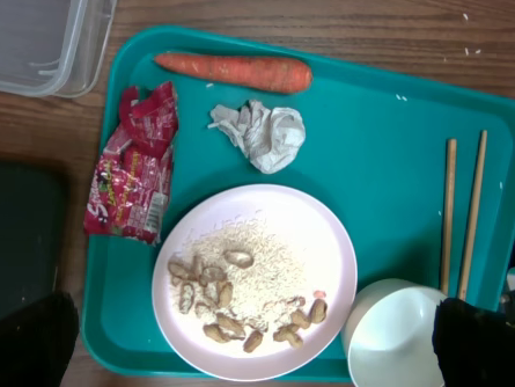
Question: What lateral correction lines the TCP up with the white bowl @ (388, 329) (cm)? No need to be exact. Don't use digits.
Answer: right: fourteen centimetres

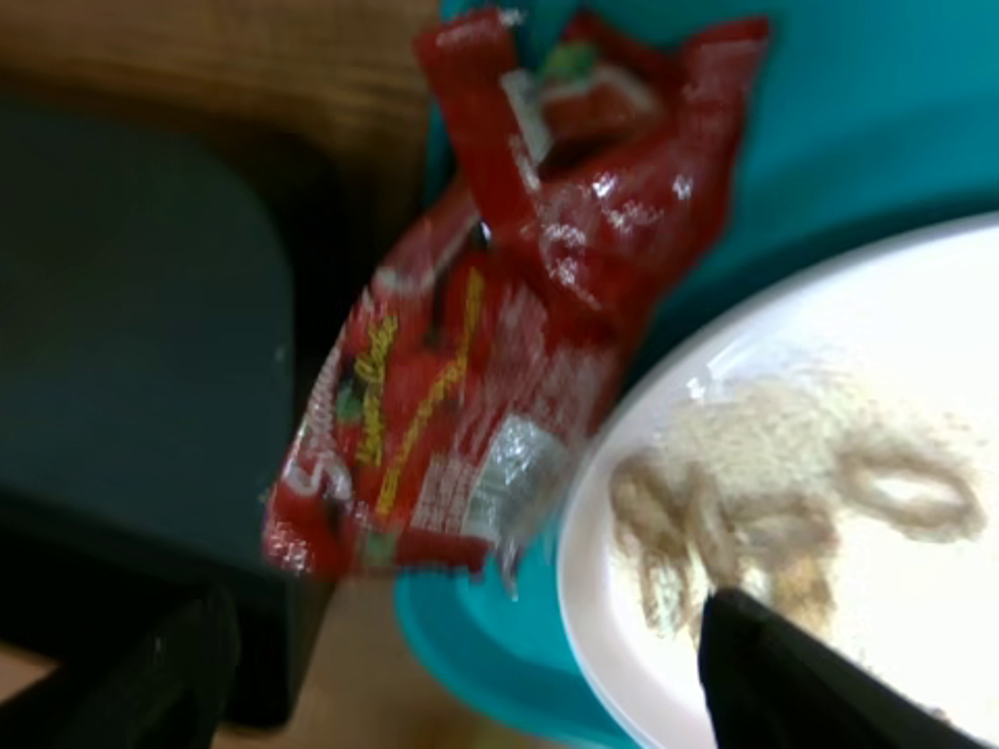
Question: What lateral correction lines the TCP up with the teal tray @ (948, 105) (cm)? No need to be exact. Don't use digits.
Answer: right: nine centimetres

